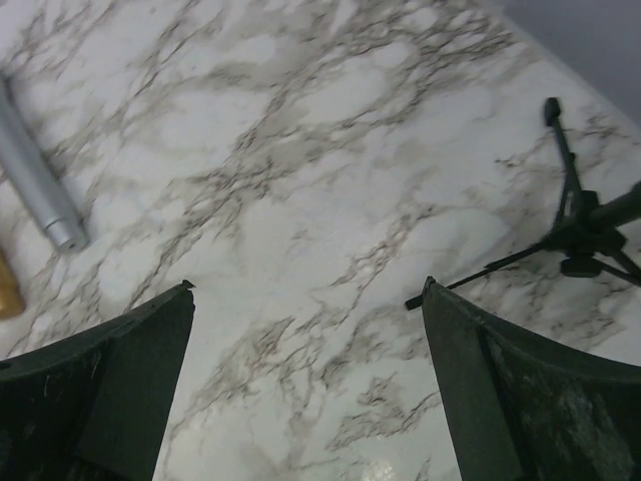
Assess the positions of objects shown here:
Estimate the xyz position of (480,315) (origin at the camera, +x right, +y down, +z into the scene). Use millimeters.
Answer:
(44, 20, 109)

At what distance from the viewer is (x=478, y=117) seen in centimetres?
32.2

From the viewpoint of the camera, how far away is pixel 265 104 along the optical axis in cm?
35.3

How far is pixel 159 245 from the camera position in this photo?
1.125 ft

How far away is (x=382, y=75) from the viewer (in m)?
0.342

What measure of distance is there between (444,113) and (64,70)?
37.6 cm

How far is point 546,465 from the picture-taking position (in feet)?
0.236

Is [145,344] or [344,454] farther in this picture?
[344,454]

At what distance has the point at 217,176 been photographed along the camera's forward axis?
347 millimetres

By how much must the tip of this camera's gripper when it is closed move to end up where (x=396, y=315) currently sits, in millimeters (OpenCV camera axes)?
(62, 36, 154)

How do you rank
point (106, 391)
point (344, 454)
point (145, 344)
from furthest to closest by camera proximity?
point (344, 454) → point (145, 344) → point (106, 391)

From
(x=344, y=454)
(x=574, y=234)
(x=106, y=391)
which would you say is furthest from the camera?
(x=344, y=454)

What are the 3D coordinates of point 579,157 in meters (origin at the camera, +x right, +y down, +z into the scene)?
(0.200, -0.066, 0.304)

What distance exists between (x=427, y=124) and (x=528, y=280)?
14.7 cm

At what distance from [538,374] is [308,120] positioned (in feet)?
1.006

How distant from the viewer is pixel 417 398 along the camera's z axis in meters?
0.289

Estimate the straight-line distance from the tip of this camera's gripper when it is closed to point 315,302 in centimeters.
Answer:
16.7

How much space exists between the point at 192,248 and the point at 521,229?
0.877ft

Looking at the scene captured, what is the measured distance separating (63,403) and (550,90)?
1.220 ft

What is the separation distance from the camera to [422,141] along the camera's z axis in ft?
1.068

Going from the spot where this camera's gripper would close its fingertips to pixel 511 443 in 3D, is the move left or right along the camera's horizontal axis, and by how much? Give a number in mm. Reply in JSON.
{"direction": "right", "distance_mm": 46}

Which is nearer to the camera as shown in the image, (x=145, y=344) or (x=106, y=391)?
(x=106, y=391)

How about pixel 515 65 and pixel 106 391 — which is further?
pixel 515 65

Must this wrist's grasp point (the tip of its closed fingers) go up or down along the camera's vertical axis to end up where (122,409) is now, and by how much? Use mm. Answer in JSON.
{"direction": "down", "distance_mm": 22}

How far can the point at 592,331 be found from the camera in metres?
0.280

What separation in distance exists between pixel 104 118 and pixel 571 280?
43.1 centimetres

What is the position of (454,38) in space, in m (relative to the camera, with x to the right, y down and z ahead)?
(0.114, -0.177, 0.338)
